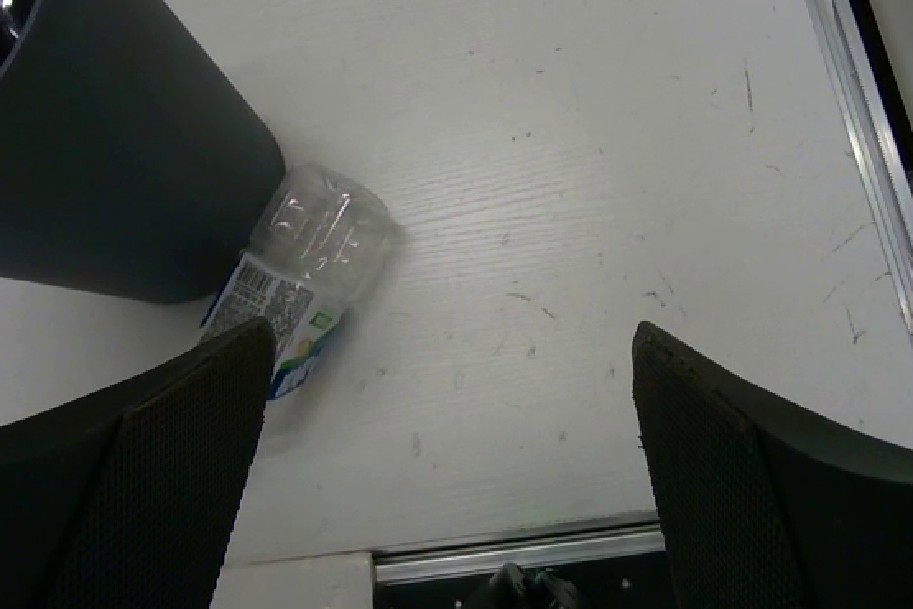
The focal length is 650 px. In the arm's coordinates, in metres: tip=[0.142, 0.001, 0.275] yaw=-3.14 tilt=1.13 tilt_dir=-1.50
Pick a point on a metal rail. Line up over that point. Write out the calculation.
Metal rail: at (872, 173)
Going straight down, the gripper lands at: (522, 392)
Gap right in the image ≈ 0.230 m
Gap up in the image ≈ 0.142 m
Image right, in the arm's axes = (cos(yaw), sin(yaw)) = (cos(-3.14), sin(-3.14)) = (-1.000, -0.002)
Image up, in the arm's axes = (-sin(yaw), cos(yaw)) = (0.002, -1.000)
Move = gap right × image right + gap up × image up = 0.230 × (-1.000, -0.002) + 0.142 × (0.002, -1.000) = (-0.230, -0.142) m
Target = tip + move = (0.142, 0.001) + (-0.230, -0.142) = (-0.088, -0.141) m
Length of the move = √((-0.230)² + (-0.142)²) = 0.270 m
Already lined up (within 0.02 m)? 0.270 ≥ 0.02, so no
